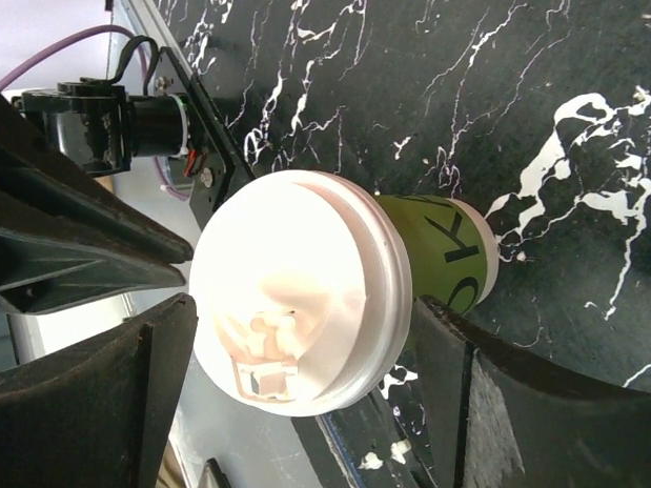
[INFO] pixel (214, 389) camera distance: 0.565 meters.
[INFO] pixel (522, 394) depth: 0.067 meters.
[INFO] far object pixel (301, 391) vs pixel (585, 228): Pixel (585, 228).
